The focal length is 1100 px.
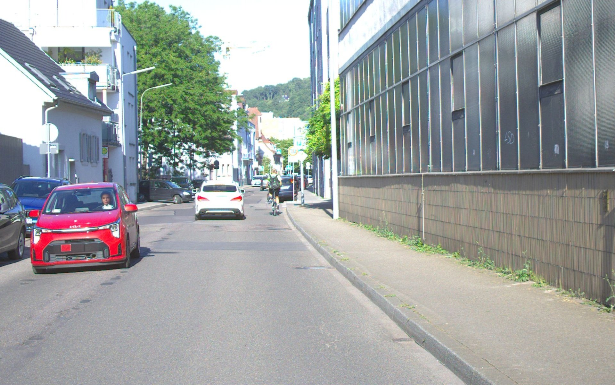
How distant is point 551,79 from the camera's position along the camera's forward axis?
13022mm

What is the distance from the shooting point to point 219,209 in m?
38.3

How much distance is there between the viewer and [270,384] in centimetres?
809

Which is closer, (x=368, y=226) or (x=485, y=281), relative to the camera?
(x=485, y=281)

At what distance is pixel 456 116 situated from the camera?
18.4 metres

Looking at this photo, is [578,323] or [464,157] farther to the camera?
[464,157]

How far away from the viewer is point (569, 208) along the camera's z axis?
1202cm

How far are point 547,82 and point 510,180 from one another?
1.88 metres

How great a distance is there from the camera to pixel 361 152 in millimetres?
32001

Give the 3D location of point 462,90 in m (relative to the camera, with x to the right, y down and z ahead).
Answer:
(2.57, -1.60, 18.00)

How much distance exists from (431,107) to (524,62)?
7.09m

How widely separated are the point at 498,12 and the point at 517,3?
99 cm

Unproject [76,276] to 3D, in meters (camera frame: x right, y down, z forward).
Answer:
(-3.63, 1.38, 17.38)

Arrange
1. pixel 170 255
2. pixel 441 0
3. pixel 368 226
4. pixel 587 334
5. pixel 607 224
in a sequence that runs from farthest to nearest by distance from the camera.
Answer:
pixel 368 226 > pixel 170 255 > pixel 441 0 > pixel 607 224 > pixel 587 334

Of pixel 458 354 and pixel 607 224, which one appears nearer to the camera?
pixel 458 354

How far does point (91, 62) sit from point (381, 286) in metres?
45.4

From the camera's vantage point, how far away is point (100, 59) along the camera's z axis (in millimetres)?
57083

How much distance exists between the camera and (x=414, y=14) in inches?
873

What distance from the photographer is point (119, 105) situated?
196 feet

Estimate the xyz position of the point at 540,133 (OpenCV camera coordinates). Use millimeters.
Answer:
(2864, -668, 13385)

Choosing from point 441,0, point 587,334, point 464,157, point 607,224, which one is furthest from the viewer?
point 441,0

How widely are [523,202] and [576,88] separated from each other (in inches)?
88.1

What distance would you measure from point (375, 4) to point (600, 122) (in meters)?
17.2
